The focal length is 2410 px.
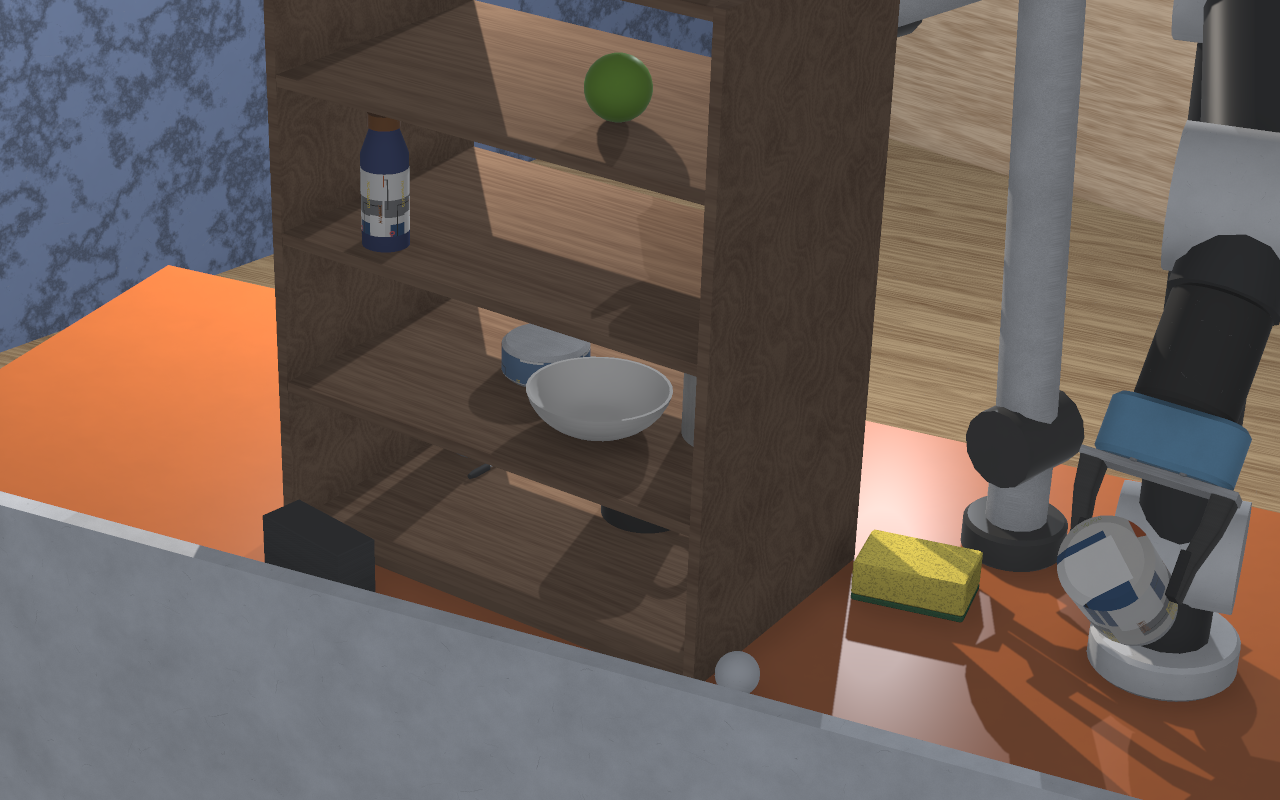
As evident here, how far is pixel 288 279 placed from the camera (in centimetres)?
224.2

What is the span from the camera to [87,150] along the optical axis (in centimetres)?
468.0

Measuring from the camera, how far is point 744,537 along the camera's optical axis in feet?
6.99

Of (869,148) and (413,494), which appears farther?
(413,494)

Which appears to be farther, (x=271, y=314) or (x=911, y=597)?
(x=271, y=314)

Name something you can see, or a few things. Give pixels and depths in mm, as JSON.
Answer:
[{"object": "ball", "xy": [618, 87], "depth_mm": 2026}, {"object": "bottle", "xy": [384, 186], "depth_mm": 2154}]

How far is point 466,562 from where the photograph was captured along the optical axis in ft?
7.53

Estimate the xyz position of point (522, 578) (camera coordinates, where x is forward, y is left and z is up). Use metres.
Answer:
(2.271, 0.111, -0.168)

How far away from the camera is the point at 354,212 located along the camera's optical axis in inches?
89.20

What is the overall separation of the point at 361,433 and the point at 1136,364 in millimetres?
2698

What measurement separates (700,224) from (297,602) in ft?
1.80

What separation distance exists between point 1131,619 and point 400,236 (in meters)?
0.88

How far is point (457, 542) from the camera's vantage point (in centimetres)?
232.7

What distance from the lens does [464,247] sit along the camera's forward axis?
219.9cm

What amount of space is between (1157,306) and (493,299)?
3187 millimetres

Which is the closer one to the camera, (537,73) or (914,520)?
(537,73)

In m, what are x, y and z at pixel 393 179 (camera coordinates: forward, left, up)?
(2.153, 0.220, 0.197)

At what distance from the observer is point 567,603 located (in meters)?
2.23
